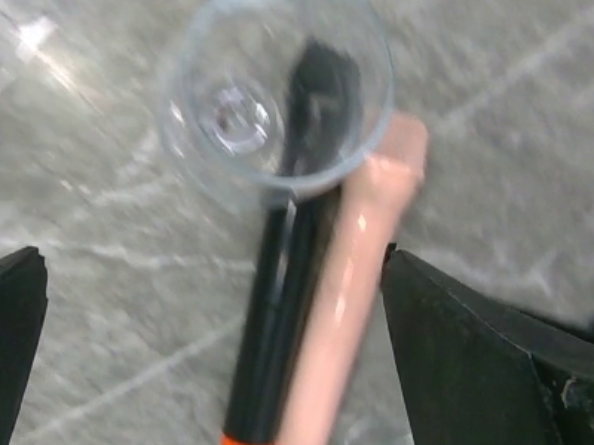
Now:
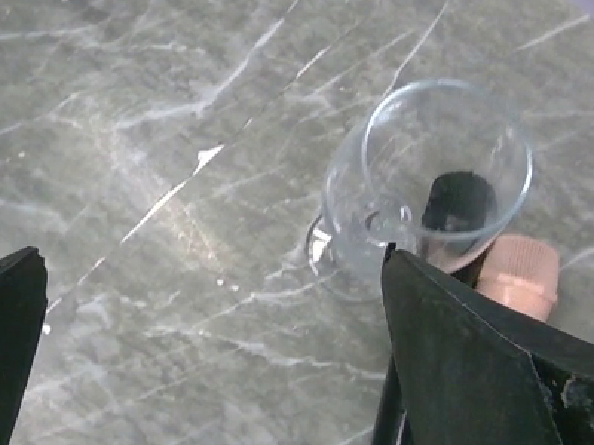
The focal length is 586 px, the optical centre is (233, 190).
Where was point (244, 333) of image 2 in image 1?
[99, 236]
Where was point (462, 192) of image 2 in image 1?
[327, 70]
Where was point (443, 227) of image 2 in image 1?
[308, 110]
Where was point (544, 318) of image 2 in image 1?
[410, 197]
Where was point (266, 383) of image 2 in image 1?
[130, 287]
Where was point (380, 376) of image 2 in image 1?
[249, 265]
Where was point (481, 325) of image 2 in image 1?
on the gripper
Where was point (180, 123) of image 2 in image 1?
out of view
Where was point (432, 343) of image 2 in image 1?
on the gripper
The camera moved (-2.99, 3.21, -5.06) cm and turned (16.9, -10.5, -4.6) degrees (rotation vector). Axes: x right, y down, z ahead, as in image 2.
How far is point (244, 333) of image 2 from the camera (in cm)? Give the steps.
Same point in image 1: (99, 236)
Lens distortion: small
Corrected for the turn = (99, 236) rotated by (-16.9, 10.5, 4.6) degrees = (194, 409)
Disparity in y = 409 − 333 = 76 px
Pixels from centre = 409 − 190 = 219 px
Depth = (focal length × move down − pixels from centre × move ahead) / disparity = (586 × 3.21 − 219 × (-5.06)) / 76 = (1881.06 − (-1108.14)) / 76 = 2989.2 / 76 = 39.3 cm
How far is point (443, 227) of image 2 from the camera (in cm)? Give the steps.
Same point in image 1: (308, 110)
Lens distortion: small
Corrected for the turn = (308, 110) rotated by (-16.9, 10.5, 4.6) degrees = (422, 296)
Disparity in y = 296 − 227 = 69 px
Pixels from centre = 296 − 190 = 106 px
Depth = (focal length × move down − pixels from centre × move ahead) / disparity = (586 × 3.21 − 106 × (-5.06)) / 69 = (1881.06 − (-536.36)) / 69 = 2417.42 / 69 = 35.0 cm
